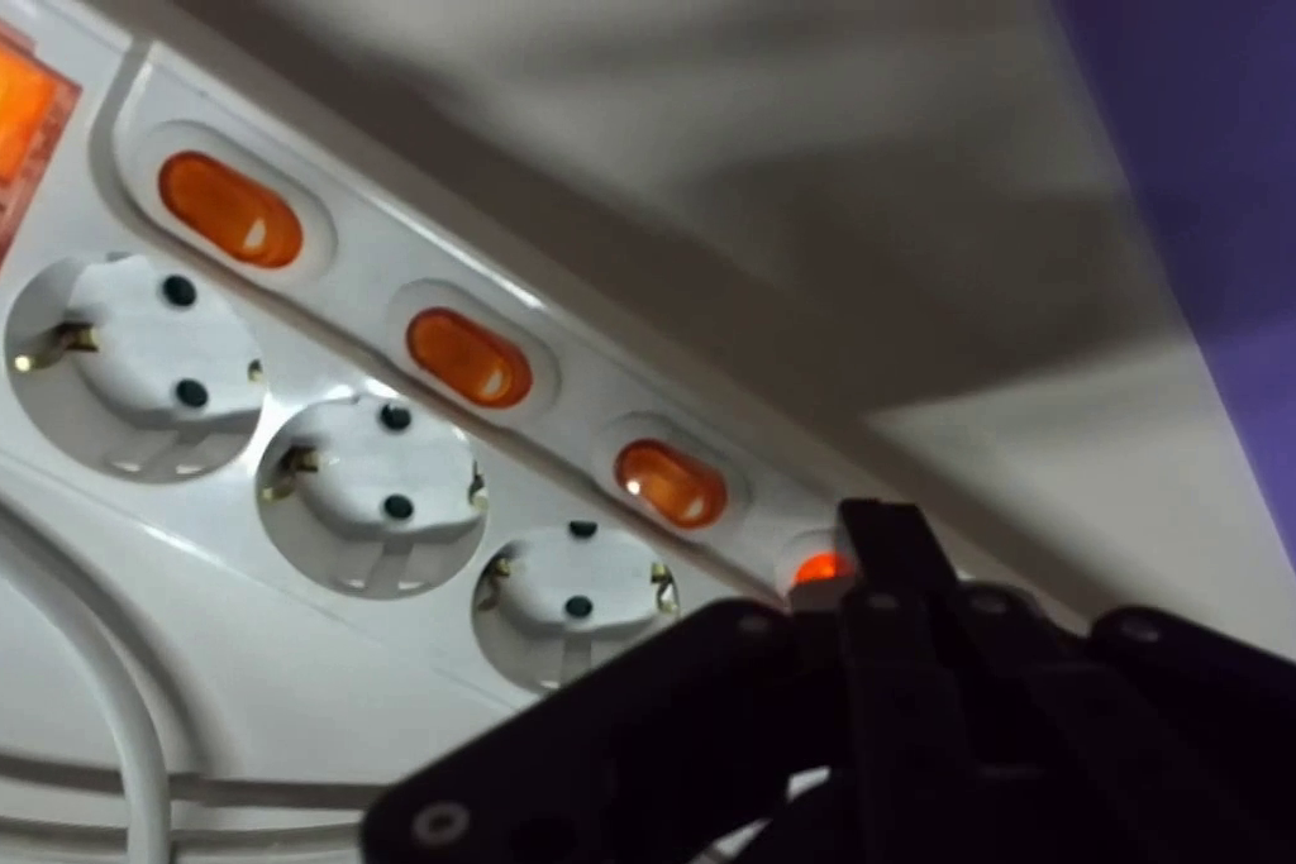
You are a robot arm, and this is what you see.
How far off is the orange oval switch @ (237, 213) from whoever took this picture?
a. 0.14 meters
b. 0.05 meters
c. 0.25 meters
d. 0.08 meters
a

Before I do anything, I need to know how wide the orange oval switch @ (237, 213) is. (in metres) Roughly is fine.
0.01 meters

